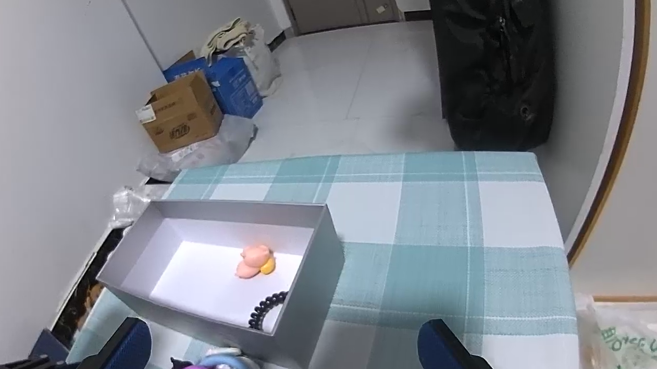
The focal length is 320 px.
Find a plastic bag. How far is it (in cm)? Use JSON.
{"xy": [224, 149], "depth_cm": 113.5}
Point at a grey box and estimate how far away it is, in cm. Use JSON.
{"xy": [172, 266], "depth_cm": 30.9}
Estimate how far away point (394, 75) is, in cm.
130.7
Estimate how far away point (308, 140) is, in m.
1.151
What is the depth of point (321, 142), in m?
1.116
